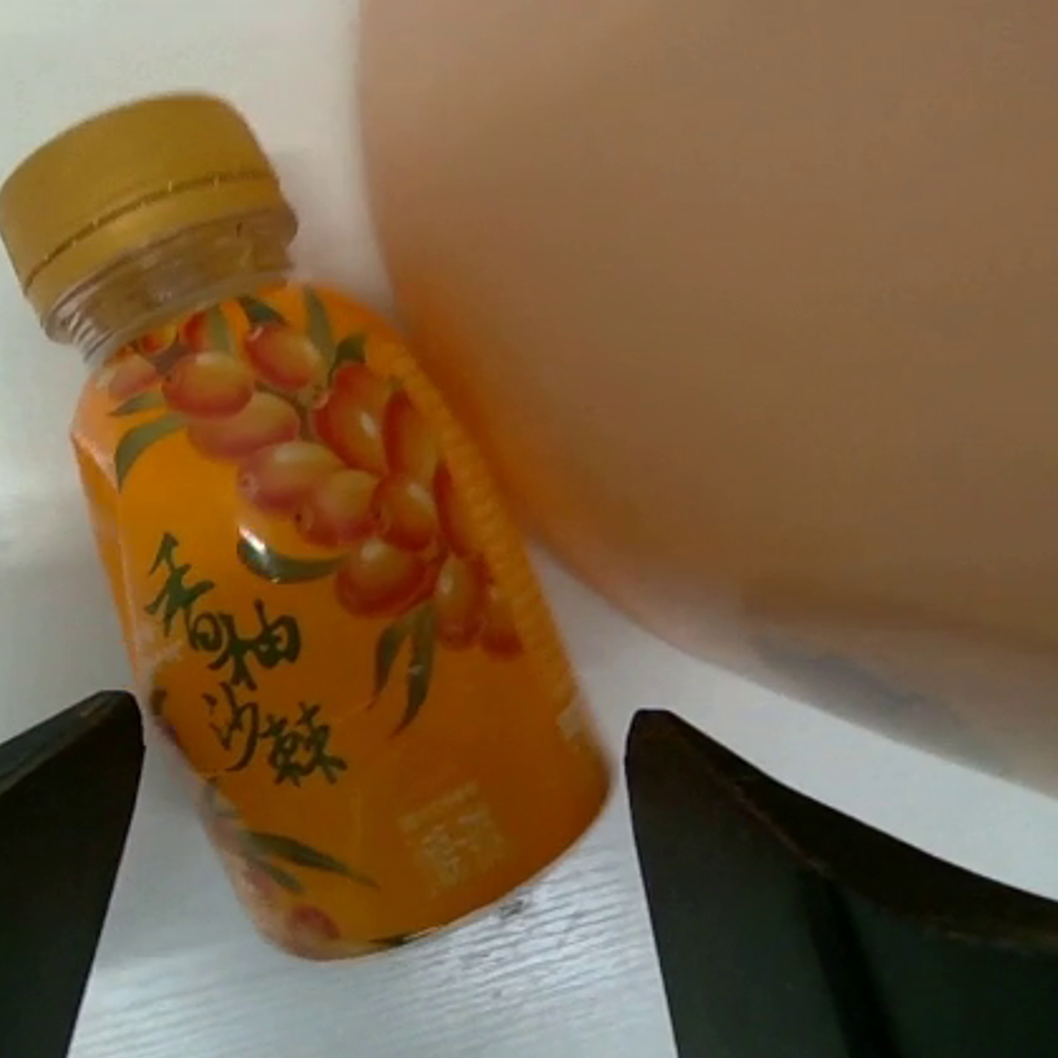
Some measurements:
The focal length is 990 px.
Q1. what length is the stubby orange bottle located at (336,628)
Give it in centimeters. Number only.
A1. 11.1

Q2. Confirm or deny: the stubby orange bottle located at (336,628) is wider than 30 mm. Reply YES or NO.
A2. YES

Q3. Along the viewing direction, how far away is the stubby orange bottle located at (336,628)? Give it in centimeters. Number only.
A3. 11.9

